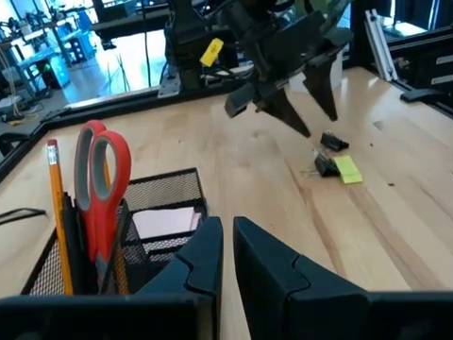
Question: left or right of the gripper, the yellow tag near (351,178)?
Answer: right

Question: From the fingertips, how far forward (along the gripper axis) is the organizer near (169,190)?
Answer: approximately 28.0 centimetres

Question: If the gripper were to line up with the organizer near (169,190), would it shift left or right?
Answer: left

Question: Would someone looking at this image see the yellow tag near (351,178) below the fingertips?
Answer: no

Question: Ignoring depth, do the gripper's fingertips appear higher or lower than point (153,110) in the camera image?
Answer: lower

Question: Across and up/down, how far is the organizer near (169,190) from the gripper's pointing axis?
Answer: left by 4.6 centimetres / down by 10.5 centimetres

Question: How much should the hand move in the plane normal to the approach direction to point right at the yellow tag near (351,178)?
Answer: right by 16.6 centimetres / down by 6.8 centimetres

